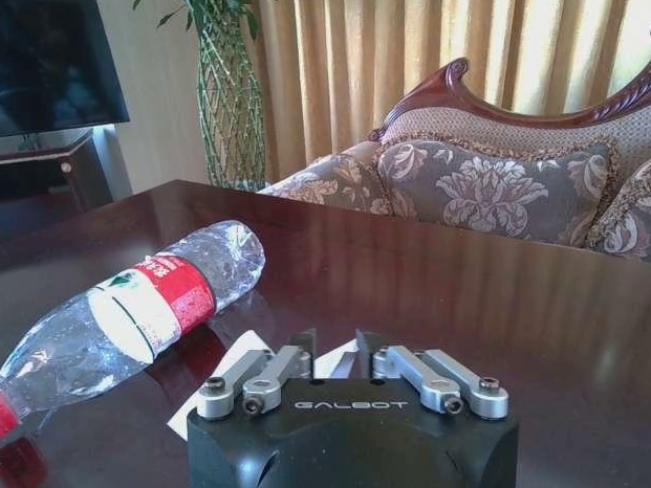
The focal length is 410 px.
Q: Find the depth of pixel x=316, y=41.
A: Approximately 2.26 metres
Q: Find the depth of pixel x=244, y=173.
A: Approximately 2.06 metres
Q: Find the depth of pixel x=481, y=35.
A: Approximately 1.84 metres
Q: Find the depth of pixel x=274, y=27.
A: Approximately 2.33 metres
